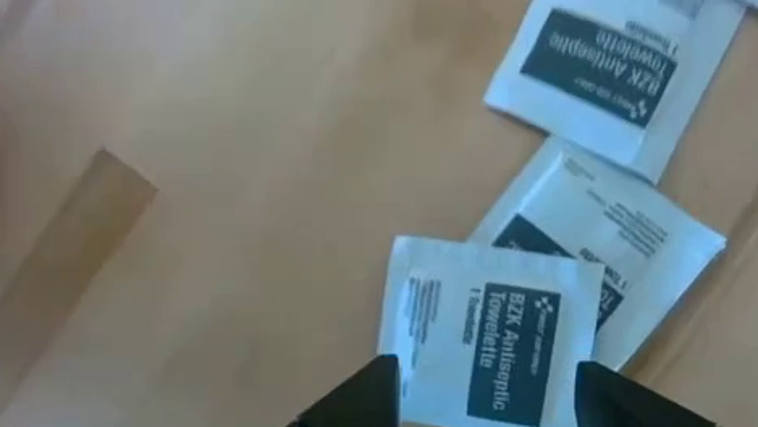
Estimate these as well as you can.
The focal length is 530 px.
Moving straight along its axis, the tool tip reaches the level of the square white antiseptic towelette packet located at (490, 308) after 37 mm.
The fingertips would draw level with the dark label located at (587, 59) after a forward move of 58 mm.
Lining my fingers up with the dark label located at (587, 59) takes a sideways move of 28 mm right.
To bring the jaws onto the square white antiseptic towelette packet located at (490, 308) vertically in the wrist view, the gripper should travel 2 mm up.
